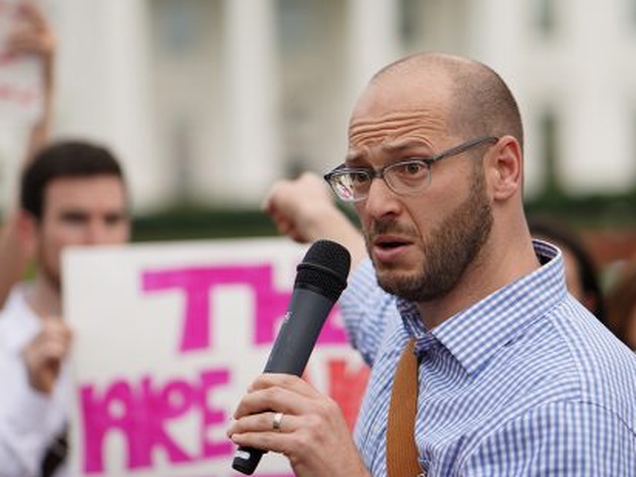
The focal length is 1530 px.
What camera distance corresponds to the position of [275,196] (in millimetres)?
3107

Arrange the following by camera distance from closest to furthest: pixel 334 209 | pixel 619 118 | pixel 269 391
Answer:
pixel 269 391, pixel 334 209, pixel 619 118

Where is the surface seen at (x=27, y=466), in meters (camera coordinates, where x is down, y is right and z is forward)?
(0.48, -0.61, 3.19)

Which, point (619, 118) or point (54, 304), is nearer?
point (54, 304)

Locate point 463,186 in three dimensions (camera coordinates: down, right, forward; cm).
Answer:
(-7, 20, 206)

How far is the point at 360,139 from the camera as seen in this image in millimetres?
2114

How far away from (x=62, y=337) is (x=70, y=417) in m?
0.28

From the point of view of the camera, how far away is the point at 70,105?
54.3m

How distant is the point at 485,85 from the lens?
2130 mm

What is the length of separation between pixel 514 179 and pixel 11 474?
58.7 inches

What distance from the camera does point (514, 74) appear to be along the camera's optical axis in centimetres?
5581

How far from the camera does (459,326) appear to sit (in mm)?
2071

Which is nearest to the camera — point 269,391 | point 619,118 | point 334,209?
point 269,391

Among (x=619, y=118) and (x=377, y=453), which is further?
(x=619, y=118)

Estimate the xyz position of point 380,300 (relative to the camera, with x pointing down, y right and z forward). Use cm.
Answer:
(11, 11, 276)

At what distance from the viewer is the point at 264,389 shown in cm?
191

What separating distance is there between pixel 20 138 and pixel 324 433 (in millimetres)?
55593

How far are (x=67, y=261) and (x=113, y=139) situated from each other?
4986cm

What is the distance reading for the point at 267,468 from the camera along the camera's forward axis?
347 cm

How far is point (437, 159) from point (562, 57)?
56.9 meters

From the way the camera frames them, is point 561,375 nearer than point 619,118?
Yes

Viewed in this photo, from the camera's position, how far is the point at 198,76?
58.0 metres

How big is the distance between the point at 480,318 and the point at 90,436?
4.81ft
